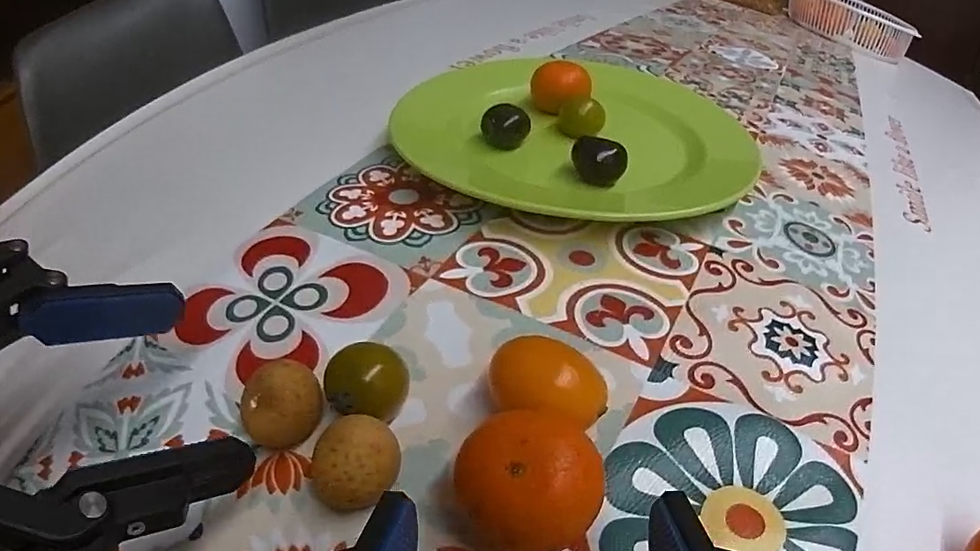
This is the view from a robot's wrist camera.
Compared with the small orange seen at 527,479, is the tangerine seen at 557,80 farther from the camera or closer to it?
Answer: farther
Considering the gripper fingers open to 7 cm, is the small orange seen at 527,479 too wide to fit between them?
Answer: no
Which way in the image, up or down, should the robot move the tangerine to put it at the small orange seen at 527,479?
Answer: down
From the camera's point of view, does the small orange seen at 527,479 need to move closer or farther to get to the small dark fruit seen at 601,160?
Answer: farther
